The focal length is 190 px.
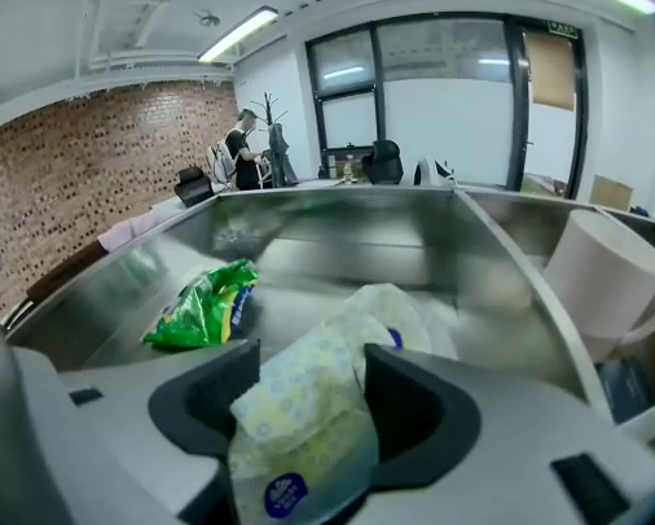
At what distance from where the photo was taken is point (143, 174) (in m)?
1.92

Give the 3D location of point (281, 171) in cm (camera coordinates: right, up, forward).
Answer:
(-48.0, 95.6, 190.2)

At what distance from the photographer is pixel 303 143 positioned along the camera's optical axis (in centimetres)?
254.5

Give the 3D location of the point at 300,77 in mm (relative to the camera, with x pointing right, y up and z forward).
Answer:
(-323, 2486, 1983)

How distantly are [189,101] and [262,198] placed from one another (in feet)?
11.71

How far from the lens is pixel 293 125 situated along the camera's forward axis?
2441 mm

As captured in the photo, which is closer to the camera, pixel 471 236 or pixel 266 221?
pixel 471 236

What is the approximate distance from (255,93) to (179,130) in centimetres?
133.9

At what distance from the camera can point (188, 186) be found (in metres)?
2.12

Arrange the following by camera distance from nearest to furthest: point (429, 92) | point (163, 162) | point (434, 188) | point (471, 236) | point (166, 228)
point (471, 236) → point (434, 188) → point (166, 228) → point (429, 92) → point (163, 162)

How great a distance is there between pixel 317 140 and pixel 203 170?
194.8 centimetres

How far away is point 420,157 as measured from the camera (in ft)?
4.38

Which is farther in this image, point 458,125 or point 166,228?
point 458,125

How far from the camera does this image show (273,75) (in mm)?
2096

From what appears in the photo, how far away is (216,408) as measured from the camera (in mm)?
71

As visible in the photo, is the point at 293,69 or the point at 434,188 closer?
the point at 434,188

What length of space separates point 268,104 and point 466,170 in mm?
2474

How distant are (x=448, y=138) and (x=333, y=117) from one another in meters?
1.59

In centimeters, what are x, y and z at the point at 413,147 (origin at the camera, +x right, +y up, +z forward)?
(113.3, 146.5, 219.1)

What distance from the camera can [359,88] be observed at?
2025 millimetres

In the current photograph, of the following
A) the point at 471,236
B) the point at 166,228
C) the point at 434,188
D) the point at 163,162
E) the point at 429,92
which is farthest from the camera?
the point at 163,162

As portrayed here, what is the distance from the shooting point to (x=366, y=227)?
0.766 ft

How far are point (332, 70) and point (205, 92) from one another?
6.774 ft
